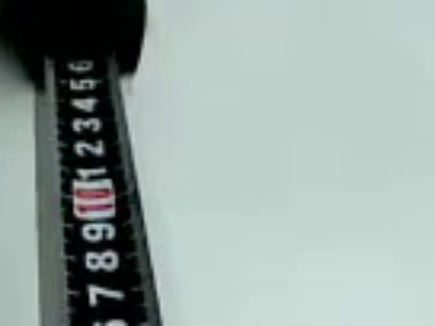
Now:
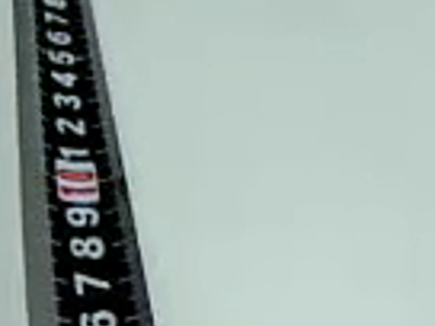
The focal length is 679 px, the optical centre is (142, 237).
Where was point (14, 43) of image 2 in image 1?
[39, 224]
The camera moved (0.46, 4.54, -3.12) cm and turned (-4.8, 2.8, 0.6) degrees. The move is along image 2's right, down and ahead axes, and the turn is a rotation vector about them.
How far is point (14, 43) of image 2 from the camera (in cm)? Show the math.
In image 1: (39, 224)
Lens distortion: too large to triangulate
Depth by eye ≈ 21.5 cm
